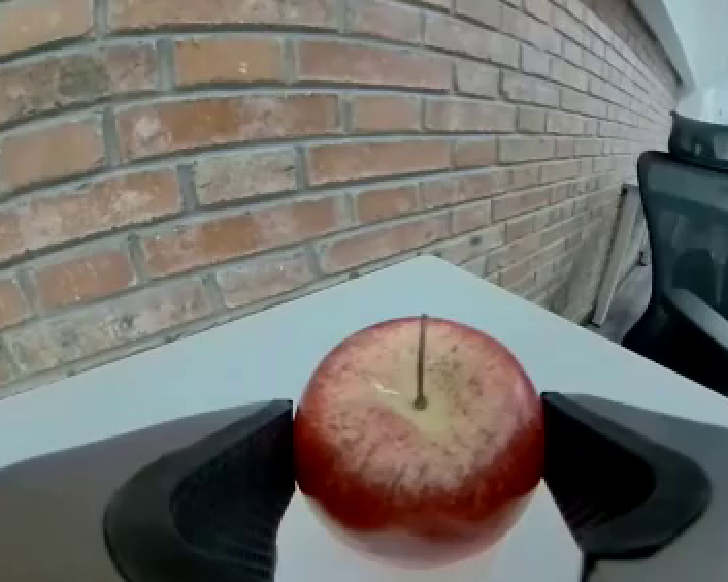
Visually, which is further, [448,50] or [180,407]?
[448,50]

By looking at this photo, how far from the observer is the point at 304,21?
25.5 cm

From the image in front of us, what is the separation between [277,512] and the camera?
0.077 meters

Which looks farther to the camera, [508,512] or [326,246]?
[326,246]

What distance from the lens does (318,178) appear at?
343mm

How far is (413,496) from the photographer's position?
0.058 metres

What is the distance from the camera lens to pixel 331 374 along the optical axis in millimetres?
79

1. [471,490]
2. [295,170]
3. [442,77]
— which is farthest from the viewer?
[442,77]

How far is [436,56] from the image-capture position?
34.5cm

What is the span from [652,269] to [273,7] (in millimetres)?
933

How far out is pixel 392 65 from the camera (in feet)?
1.061

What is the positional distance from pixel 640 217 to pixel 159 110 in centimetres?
172.3

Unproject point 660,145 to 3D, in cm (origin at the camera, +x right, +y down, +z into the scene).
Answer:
(185.6, -90.3, 128.3)

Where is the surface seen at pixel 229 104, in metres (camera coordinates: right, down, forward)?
(-0.135, -0.174, 0.263)

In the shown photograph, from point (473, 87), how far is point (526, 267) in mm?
470

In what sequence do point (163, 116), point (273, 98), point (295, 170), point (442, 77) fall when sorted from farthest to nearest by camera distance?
point (442, 77)
point (295, 170)
point (273, 98)
point (163, 116)

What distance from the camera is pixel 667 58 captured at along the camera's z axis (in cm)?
91.7

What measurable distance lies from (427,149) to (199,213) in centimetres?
30.4

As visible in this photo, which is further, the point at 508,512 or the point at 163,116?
the point at 163,116

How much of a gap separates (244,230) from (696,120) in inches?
45.57

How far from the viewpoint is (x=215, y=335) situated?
1.112 feet

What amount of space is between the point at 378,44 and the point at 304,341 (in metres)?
0.351

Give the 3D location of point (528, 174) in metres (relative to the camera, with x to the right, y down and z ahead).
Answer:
(0.342, -0.244, 0.561)
